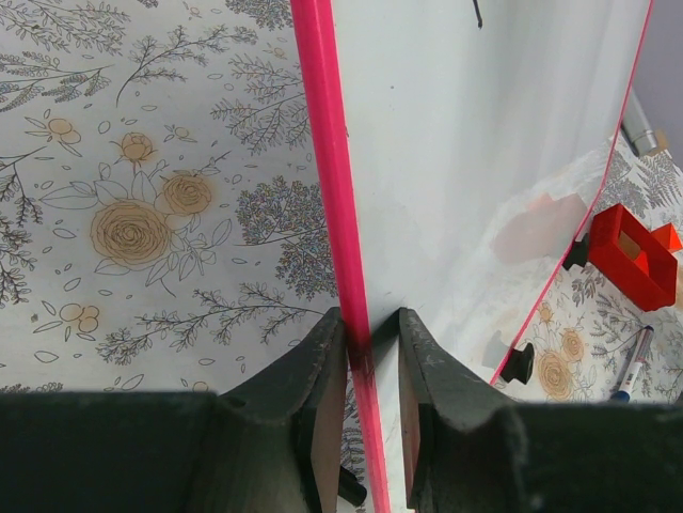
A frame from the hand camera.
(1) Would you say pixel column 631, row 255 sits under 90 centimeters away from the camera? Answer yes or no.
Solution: Yes
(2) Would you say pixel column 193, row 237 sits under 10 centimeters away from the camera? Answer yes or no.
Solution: No
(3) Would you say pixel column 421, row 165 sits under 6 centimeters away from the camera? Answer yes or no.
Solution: No
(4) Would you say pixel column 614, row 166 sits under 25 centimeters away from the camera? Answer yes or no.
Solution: No
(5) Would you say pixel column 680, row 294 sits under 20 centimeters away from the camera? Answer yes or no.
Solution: No
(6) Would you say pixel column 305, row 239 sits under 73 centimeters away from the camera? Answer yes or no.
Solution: Yes
